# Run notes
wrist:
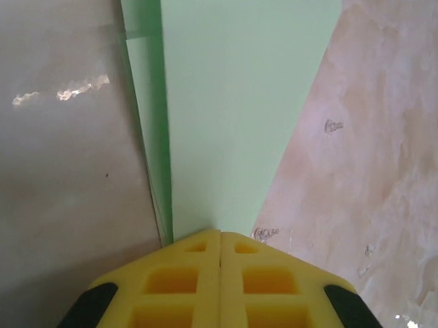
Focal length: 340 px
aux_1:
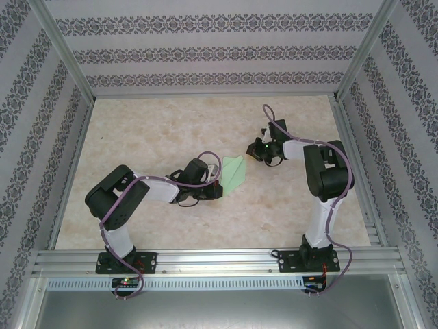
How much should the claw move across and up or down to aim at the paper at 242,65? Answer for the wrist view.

Right by 0.6 cm; up by 4.5 cm

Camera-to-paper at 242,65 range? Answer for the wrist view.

9.9 cm

